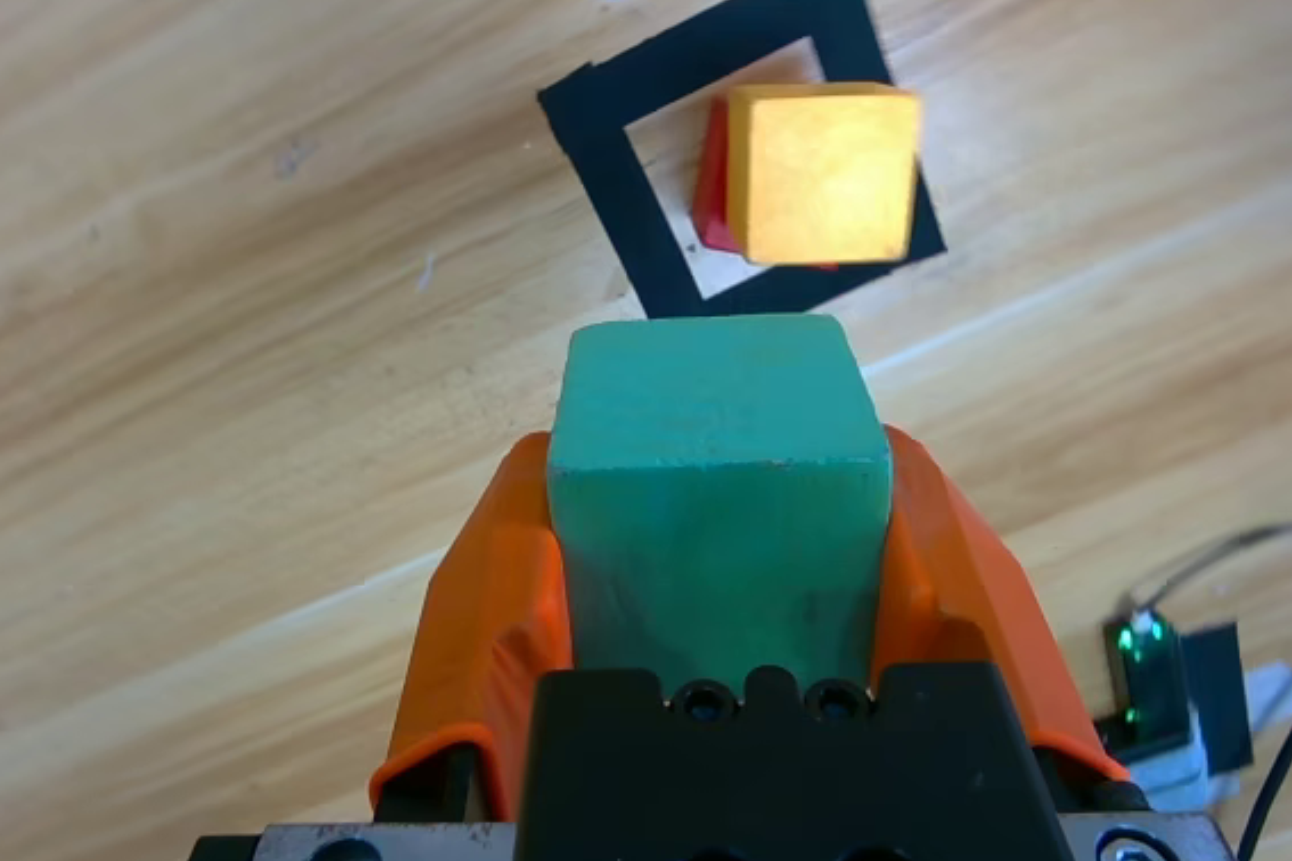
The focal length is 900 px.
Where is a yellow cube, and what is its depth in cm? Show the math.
Position in the image: (821, 153)
Edges: (823, 83), (823, 263)
Size in the image = 263 − 83 = 180 px
Actual size ≈ 4.2 cm
Depth = focal length × actual size ÷ size in the image = 900 × 4.2 ÷ 180 = 21.0 cm
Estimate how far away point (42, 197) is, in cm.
28.0
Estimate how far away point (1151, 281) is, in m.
0.308
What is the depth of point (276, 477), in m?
0.324
